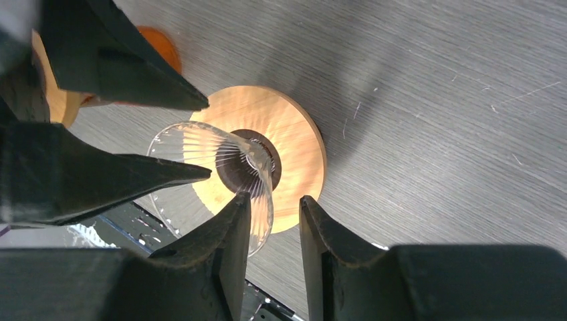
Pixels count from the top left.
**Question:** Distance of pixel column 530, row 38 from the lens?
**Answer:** 215 mm

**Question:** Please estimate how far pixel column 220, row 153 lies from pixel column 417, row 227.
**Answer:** 208 mm

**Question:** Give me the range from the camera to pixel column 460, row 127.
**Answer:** 249 mm

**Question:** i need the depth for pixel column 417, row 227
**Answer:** 289 mm

